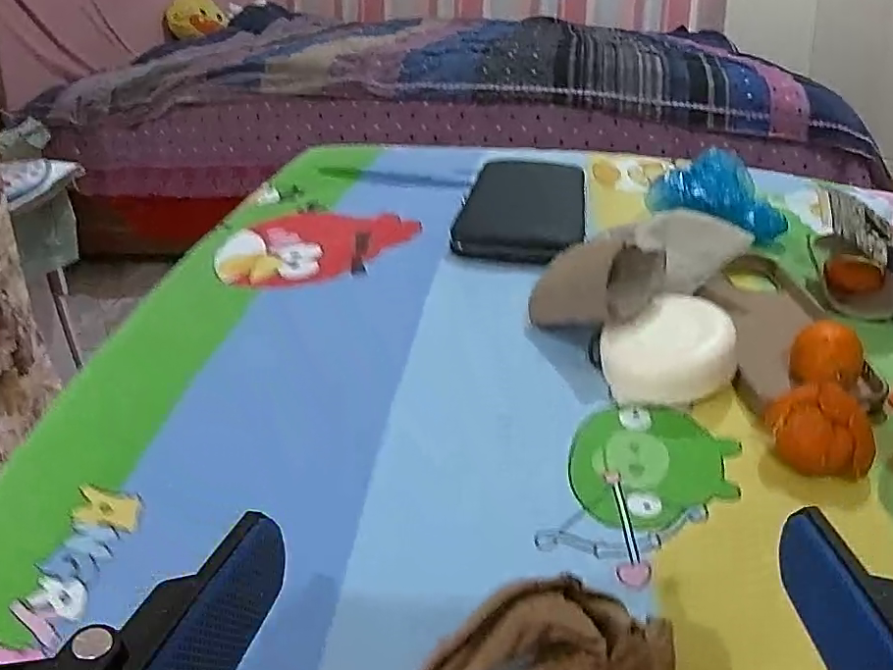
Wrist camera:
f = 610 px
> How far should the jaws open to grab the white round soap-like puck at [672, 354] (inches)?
2.3in
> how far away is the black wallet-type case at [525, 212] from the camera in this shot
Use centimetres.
38.3cm
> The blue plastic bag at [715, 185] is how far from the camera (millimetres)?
375mm
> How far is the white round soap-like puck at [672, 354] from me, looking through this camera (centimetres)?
24.5cm
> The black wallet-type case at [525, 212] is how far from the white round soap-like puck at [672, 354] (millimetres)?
175mm
